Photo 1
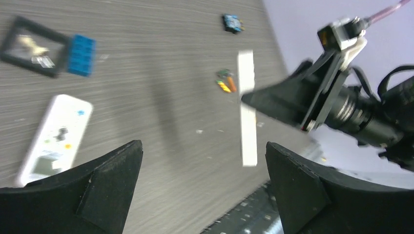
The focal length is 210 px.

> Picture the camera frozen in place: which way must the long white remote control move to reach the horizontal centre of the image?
Right.
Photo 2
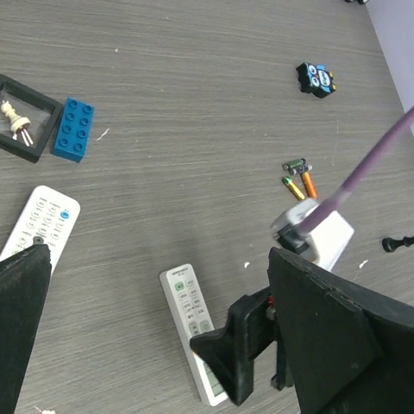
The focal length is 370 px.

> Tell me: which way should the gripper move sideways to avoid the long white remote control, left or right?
Right.
